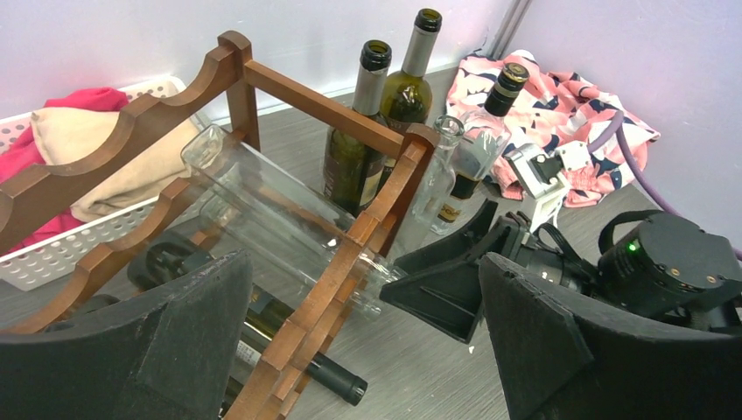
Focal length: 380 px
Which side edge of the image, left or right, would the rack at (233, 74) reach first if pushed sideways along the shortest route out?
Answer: Left
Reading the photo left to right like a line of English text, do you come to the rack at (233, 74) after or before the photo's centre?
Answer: Before
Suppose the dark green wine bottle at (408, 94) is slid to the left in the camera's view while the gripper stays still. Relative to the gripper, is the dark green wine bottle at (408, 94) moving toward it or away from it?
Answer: Toward it
